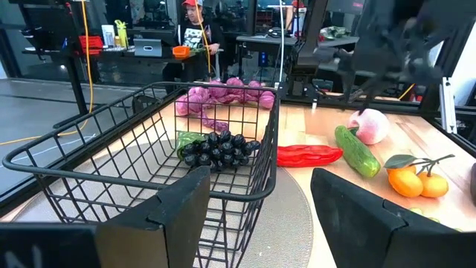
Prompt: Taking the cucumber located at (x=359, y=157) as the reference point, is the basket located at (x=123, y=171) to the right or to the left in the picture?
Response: left

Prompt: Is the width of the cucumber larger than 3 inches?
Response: no

